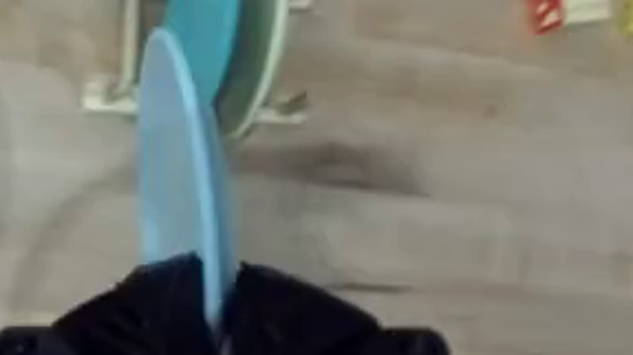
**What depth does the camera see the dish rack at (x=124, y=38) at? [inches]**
Approx. 17.7 inches.

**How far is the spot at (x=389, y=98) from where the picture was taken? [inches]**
Approx. 19.8 inches.

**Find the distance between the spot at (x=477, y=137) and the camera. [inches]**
Approx. 20.5 inches.

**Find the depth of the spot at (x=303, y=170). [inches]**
Approx. 19.1 inches.

